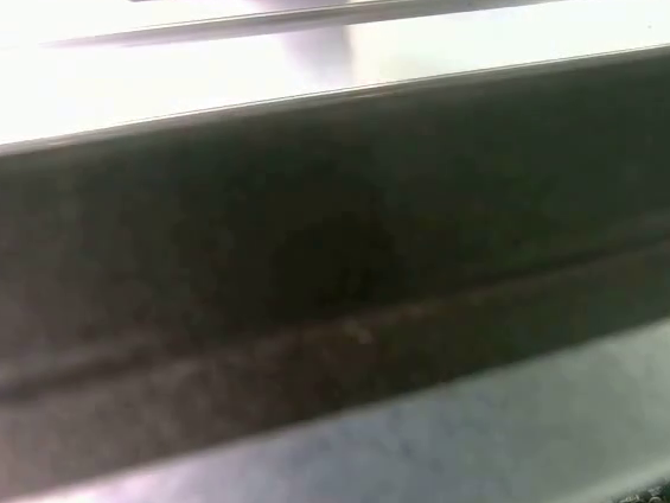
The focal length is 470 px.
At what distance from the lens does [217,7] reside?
198 mm

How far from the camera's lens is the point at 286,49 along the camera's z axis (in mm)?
202

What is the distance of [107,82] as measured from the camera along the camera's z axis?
7.17 inches

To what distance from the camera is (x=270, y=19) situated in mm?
204

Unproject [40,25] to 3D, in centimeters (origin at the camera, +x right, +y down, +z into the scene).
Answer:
(-11.5, -8.9, 17.9)

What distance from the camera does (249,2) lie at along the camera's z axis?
20.1 cm

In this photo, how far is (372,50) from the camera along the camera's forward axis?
0.211 metres

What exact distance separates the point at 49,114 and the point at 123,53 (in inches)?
1.49

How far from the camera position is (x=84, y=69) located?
18.1cm

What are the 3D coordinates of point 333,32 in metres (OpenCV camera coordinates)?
(-0.001, -0.097, 0.209)

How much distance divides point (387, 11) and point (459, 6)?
0.036 meters

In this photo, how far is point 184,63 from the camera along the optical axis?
7.51 inches

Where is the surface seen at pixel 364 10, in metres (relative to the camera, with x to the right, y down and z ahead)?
(0.013, -0.110, 0.215)

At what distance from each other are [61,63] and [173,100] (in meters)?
0.045

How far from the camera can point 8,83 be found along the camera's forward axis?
0.173 meters
